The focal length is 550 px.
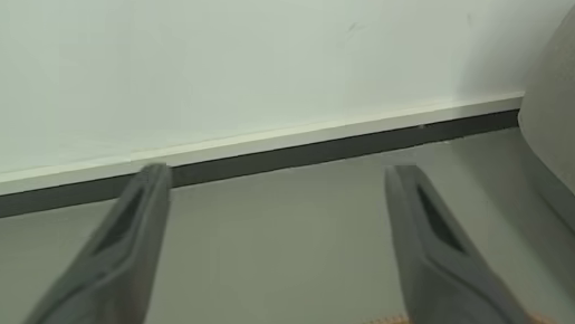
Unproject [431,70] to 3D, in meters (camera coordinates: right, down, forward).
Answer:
(0.199, -0.124, 0.739)

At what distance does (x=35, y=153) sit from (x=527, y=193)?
0.65 meters

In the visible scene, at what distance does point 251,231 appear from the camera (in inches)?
26.86

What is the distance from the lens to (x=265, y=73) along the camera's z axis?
0.66 meters

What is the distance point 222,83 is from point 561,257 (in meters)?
0.47

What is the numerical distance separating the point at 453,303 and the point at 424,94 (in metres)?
0.71

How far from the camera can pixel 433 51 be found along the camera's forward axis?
2.363ft

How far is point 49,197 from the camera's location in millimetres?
674

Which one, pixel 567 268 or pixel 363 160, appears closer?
pixel 567 268

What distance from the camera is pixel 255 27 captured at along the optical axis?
0.62m

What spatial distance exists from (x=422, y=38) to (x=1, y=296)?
1.951 ft

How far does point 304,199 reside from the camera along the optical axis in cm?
72.6

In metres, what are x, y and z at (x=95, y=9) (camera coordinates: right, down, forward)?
(-0.197, -0.159, 0.555)

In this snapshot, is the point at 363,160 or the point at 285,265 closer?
the point at 285,265

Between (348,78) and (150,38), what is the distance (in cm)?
25.9

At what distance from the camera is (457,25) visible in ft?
2.31

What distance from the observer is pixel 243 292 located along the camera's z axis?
2.033 ft

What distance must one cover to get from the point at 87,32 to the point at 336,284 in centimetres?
39.4

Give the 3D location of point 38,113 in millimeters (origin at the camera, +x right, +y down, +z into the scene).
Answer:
(-281, -56, 606)

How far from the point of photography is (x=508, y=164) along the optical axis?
2.596 ft
